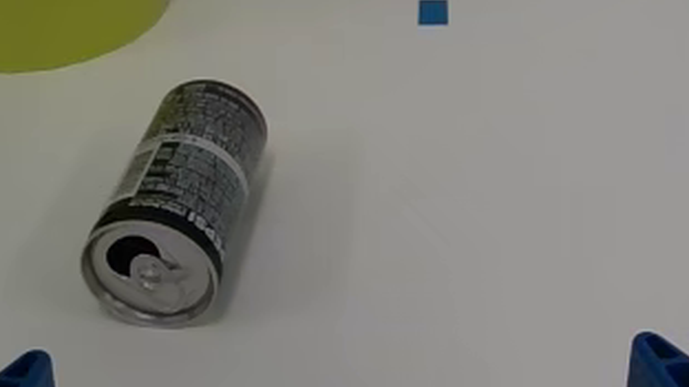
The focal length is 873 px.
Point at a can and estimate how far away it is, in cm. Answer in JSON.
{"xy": [181, 201], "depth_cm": 32.4}
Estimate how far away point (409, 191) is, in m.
0.408
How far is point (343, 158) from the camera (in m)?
0.431
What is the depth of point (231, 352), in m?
0.327
